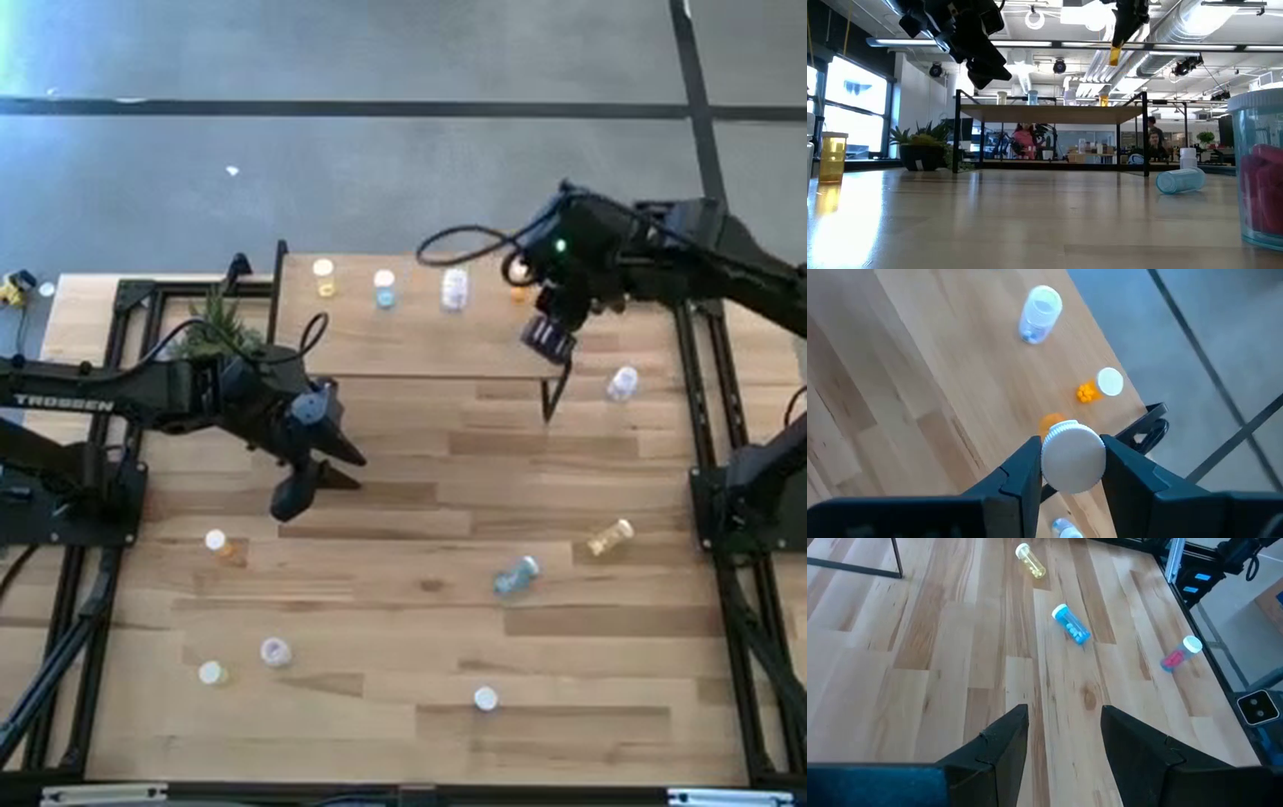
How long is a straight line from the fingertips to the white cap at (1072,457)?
roughly 1.6 cm
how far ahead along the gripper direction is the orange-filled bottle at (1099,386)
11.2 cm along the approach axis.
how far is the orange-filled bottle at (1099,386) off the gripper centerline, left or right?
It comes to 3.4 cm right.
